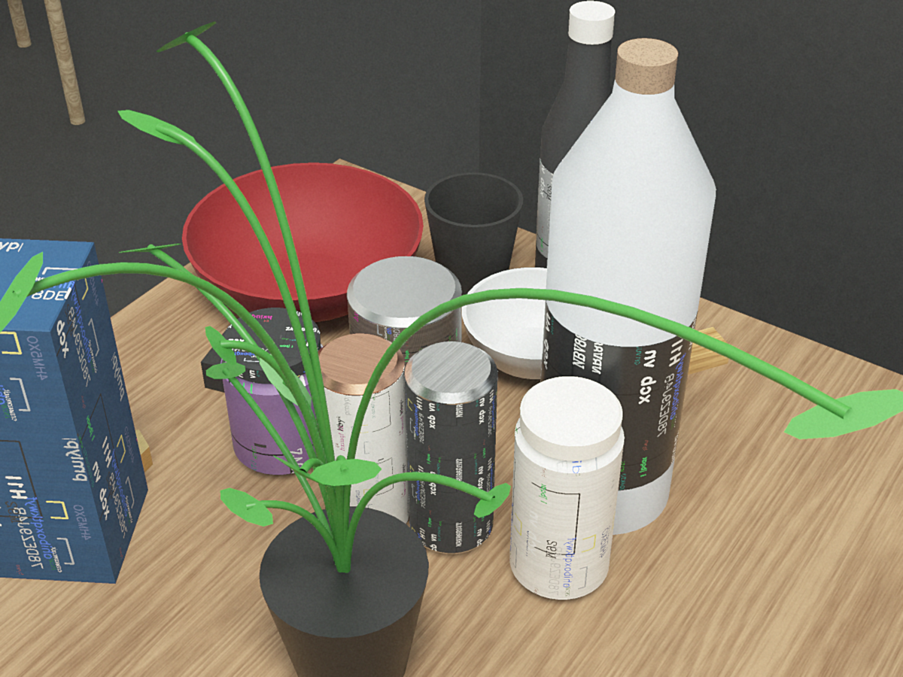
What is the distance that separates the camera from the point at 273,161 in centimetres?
239.4

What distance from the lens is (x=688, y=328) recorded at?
0.392m

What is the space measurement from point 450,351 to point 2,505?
27.3 centimetres

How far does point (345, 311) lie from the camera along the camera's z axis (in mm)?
929

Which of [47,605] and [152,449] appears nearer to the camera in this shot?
[47,605]

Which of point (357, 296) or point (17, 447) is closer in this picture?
point (17, 447)

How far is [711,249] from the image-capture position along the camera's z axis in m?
1.275

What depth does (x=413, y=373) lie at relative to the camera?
72.0cm

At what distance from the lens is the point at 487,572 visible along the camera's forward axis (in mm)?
781

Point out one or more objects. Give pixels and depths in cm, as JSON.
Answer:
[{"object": "jar", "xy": [565, 487], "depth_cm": 69.6}, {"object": "bowl", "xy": [323, 228], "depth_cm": 104.3}]

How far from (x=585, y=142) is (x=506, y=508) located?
0.264 m

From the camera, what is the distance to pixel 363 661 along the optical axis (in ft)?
2.187

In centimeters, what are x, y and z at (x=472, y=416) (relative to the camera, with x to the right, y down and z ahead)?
(1.2, 4.4, 71.6)

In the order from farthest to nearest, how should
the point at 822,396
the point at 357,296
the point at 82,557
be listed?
the point at 357,296 > the point at 82,557 > the point at 822,396

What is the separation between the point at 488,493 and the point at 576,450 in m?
0.125

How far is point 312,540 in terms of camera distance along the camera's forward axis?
0.694 meters

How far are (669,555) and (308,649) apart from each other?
0.248 meters

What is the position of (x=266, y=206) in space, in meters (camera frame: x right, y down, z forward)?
(-0.151, -0.107, 1.038)
